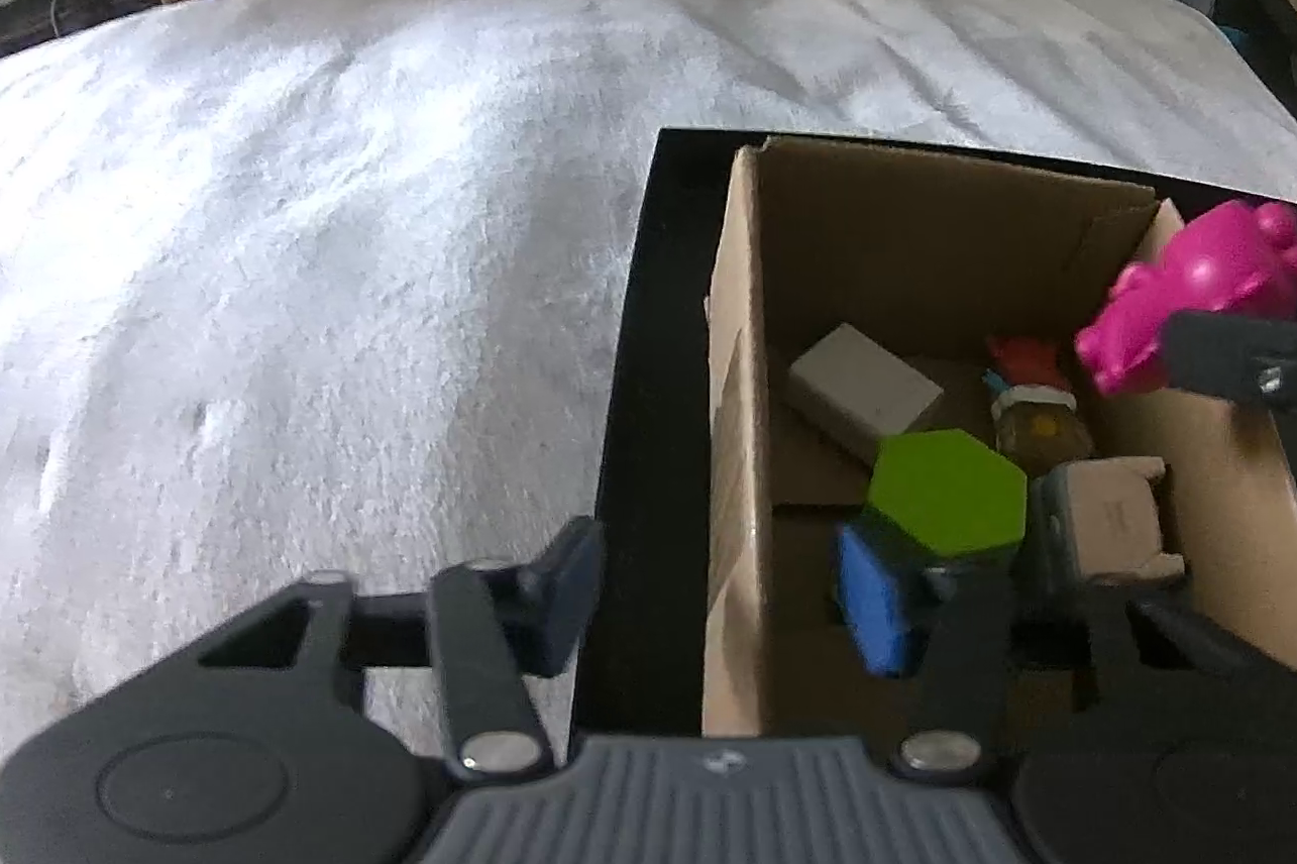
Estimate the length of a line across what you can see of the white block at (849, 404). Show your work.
True size ≈ 3.8 cm
Edge pixels: (827, 435), (889, 352)
Apparent size = √((889 − 827)² + (435 − 352)²) = 104 px
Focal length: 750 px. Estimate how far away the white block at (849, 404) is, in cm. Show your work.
Depth = focal length × true size ÷ apparent size = 750 × 3.8 ÷ 104 = 27.4 cm
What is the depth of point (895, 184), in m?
0.23
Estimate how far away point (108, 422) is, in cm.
26.5
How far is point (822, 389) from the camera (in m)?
0.25
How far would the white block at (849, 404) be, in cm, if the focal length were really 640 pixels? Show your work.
Depth = focal length × true size ÷ apparent size = 640 × 3.8 ÷ 104 = 23.4 cm
